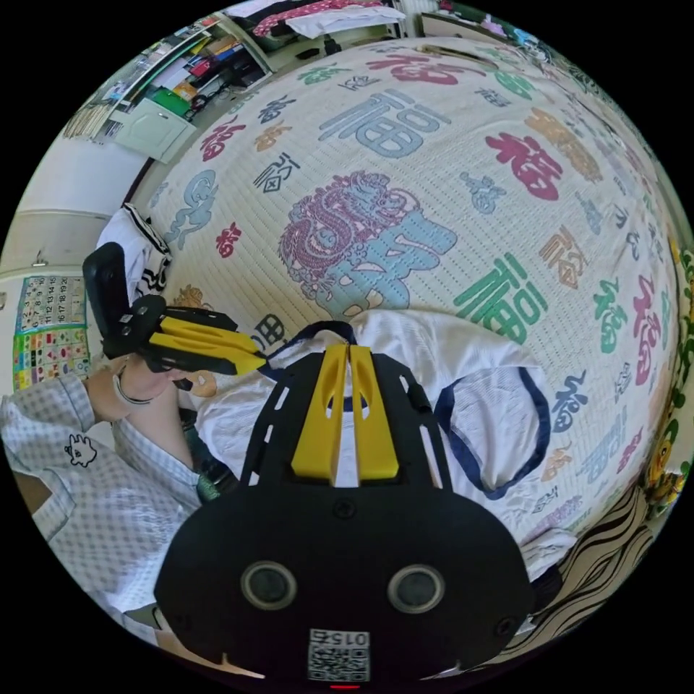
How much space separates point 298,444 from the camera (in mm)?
65

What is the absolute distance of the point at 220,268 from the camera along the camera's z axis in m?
0.258

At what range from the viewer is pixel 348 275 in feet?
0.713

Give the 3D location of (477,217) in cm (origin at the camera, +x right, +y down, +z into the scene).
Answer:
(15.2, -15.2, 17.2)

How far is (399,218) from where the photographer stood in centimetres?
19.4

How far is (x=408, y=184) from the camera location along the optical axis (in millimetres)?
184

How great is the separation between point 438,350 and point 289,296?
18.2cm

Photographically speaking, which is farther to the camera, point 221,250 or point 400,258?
point 221,250

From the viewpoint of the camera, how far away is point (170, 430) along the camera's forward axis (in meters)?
0.323

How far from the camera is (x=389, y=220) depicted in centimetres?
19.7

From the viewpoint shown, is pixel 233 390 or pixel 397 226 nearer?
pixel 397 226

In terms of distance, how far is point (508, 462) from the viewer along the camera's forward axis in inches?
7.77

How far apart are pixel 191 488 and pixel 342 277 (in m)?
0.564

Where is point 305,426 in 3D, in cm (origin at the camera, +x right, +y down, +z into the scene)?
(-1.4, 2.8, 7.2)

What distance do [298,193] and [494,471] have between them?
0.455 meters

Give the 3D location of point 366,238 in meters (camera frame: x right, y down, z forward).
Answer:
(0.024, -0.125, 0.206)

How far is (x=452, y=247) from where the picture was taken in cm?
18.6

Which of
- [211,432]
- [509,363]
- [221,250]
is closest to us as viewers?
[509,363]

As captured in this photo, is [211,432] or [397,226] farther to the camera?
[211,432]

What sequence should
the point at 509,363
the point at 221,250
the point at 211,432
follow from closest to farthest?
the point at 509,363 < the point at 221,250 < the point at 211,432

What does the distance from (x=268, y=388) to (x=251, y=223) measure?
0.760ft

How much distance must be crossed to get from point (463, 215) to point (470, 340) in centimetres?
14.1

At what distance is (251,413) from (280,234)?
0.252m
